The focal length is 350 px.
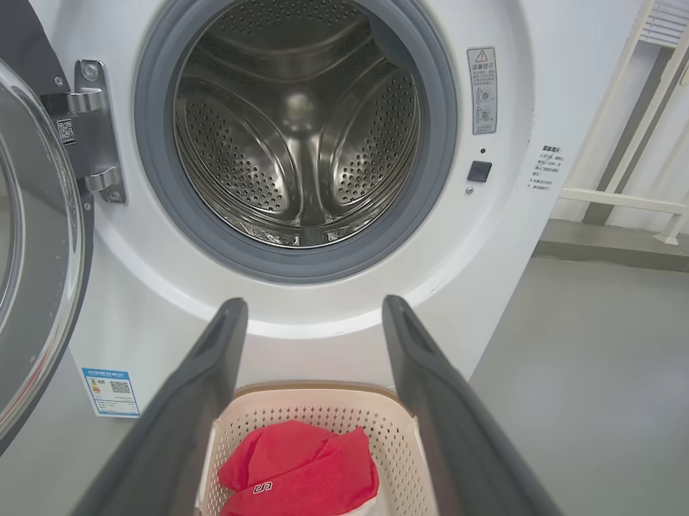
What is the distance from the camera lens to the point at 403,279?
456 millimetres

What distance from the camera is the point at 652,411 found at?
744mm

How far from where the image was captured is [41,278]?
230 millimetres

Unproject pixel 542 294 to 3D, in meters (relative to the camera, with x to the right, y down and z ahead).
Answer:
(0.583, 0.110, 1.093)

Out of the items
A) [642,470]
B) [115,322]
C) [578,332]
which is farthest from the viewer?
[578,332]

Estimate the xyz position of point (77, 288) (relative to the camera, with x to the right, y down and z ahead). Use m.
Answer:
(-0.183, 0.021, 0.225)

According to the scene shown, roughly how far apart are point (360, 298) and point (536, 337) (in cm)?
64.6

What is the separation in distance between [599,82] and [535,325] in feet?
2.424

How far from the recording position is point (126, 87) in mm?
308

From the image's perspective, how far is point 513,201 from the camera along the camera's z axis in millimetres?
399

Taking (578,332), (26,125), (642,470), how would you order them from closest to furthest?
(26,125), (642,470), (578,332)

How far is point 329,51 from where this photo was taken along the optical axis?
50.8 cm

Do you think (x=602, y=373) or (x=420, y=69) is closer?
(x=420, y=69)

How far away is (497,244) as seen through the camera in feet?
1.386

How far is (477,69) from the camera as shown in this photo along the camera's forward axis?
337 mm

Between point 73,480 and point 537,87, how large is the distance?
748 mm

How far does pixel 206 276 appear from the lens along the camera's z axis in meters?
0.425

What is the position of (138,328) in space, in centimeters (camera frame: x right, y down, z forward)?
(-26.7, 9.3, 43.7)

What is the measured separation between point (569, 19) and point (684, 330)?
3.542 feet

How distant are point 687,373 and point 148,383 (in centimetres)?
115.0

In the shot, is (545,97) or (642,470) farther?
(642,470)

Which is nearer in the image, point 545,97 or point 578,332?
point 545,97

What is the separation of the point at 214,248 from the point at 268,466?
26.9 centimetres
